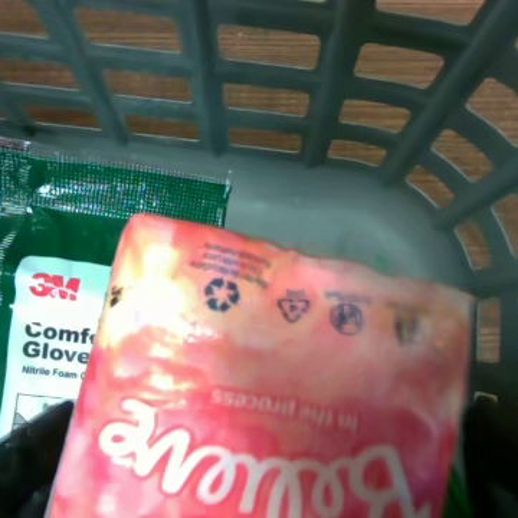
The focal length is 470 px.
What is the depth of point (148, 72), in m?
0.13
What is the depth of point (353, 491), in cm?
6.5
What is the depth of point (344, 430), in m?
0.07
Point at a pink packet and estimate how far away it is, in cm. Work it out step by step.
Location: (275, 359)
Endpoints: (89, 362), (454, 447)
Size in the image = sqrt((454 - 89)**2 + (447 - 362)**2) = 375 px
Physical size ~ 5.5 cm
Distance from the camera = focal length * physical size / size in the image = 470 * 5.5 / 375 = 6.9 cm
